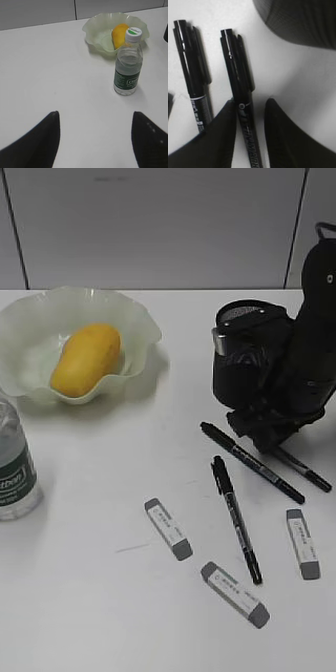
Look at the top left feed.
Q1. What's the distance to the bottle at x=128, y=66 from the camera position?
1. 21.7 cm
2. 35.7 cm
3. 13.1 cm
A1. 2

Q2. Range to pixel x=40, y=127?
1. 9.5 cm
2. 39.5 cm
3. 19.4 cm
4. 80.5 cm
A2. 1

Q3. Can you tell how far pixel x=97, y=79 is from the camera?
1. 47.1 cm
2. 72.3 cm
A3. 1

Q4. Can you tell me whether pixel x=82, y=131 or pixel x=45, y=155 is closer to the camera?
1. pixel x=82, y=131
2. pixel x=45, y=155
A4. 2

Q5. Which one is deeper in the image, pixel x=3, y=145 or pixel x=48, y=121?
1. pixel x=3, y=145
2. pixel x=48, y=121
A5. 1

Q6. Distance of pixel x=3, y=145 relative to the bottle at x=128, y=66?
1. 30.4 cm
2. 17.4 cm
3. 53.3 cm
A6. 1

Q7. How far from the camera would you say pixel x=98, y=148 is?
1. 16.8 cm
2. 3.9 cm
3. 35.0 cm
4. 8.0 cm
A7. 3

